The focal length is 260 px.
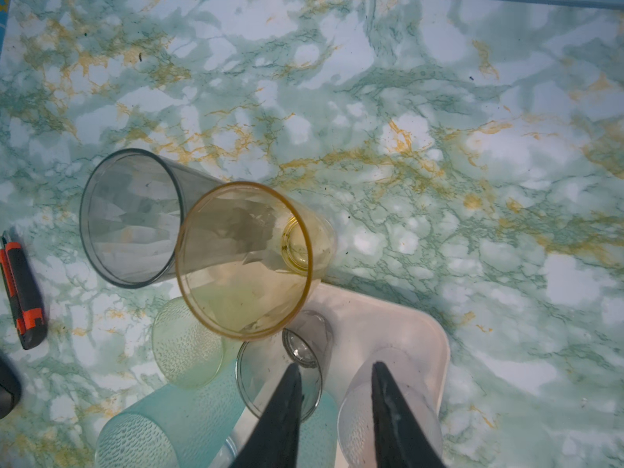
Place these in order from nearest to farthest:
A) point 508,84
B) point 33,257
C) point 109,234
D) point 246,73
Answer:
point 109,234 < point 508,84 < point 246,73 < point 33,257

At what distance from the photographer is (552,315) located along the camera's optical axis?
8.46 inches

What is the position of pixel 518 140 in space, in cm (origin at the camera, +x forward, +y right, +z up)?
(22.0, 18.8, 7.9)

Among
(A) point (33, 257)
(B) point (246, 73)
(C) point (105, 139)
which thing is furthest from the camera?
(A) point (33, 257)

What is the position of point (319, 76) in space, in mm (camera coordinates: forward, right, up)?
(279, 9, 160)

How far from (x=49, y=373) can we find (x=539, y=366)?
610mm

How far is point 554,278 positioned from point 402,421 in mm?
245

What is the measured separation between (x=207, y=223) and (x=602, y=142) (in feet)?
1.051

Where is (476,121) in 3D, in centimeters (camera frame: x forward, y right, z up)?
(23.1, 15.5, 9.9)

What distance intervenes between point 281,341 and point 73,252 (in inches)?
14.35

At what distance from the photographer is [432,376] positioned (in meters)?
0.242

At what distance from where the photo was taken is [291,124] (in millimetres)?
290

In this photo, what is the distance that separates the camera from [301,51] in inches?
11.21

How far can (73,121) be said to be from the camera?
15.51 inches

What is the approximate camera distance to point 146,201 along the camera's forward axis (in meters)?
0.207

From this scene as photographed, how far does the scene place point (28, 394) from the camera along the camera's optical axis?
42.7 cm

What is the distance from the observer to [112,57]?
370 millimetres

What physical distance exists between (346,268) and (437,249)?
0.091 meters

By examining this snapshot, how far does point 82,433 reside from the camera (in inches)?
15.55

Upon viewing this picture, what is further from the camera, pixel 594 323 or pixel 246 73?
pixel 246 73

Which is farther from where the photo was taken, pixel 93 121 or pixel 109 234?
pixel 93 121

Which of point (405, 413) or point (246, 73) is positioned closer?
point (405, 413)

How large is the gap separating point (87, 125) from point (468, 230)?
0.499 meters
